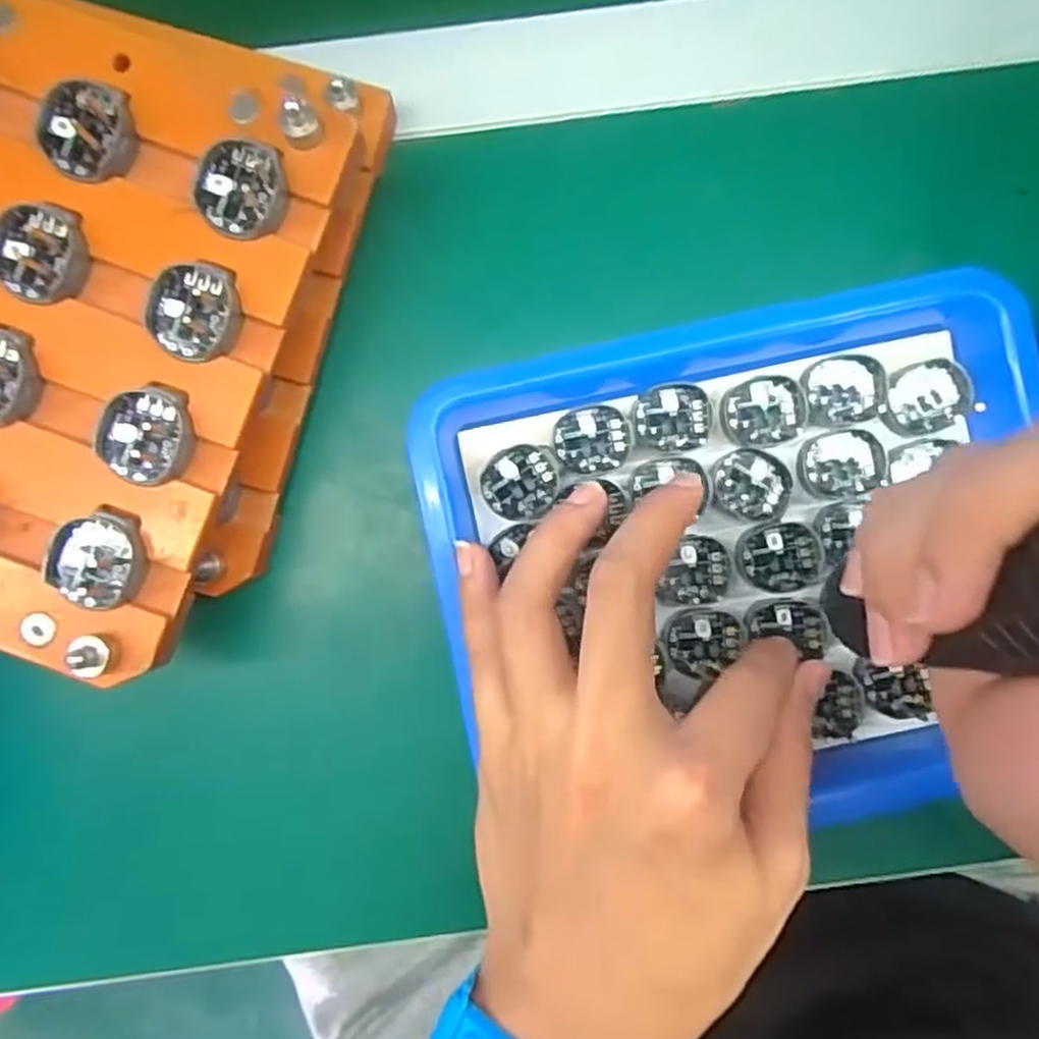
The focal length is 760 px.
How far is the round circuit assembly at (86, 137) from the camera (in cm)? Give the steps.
Edges: (35, 131), (136, 131)
Real size ≈ 3.0 cm
Apparent size = 136 − 35 = 101 px
Depth = focal length × real size ÷ apparent size = 760 × 3.0 ÷ 101 = 22.6 cm
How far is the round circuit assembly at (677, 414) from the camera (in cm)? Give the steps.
Edges: (633, 418), (711, 418)
Real size ≈ 2.7 cm
Apparent size = 711 − 633 = 78 px
Depth = focal length × real size ÷ apparent size = 760 × 2.7 ÷ 78 = 26.3 cm
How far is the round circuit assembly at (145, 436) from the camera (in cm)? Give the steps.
Edges: (95, 437), (196, 437)
Real size ≈ 3.0 cm
Apparent size = 196 − 95 = 101 px
Depth = focal length × real size ÷ apparent size = 760 × 3.0 ÷ 101 = 22.6 cm
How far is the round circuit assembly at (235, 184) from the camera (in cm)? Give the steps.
Edges: (241, 140), (241, 240)
Real size ≈ 3.0 cm
Apparent size = 240 − 140 = 100 px
Depth = focal length × real size ÷ apparent size = 760 × 3.0 ÷ 100 = 22.8 cm
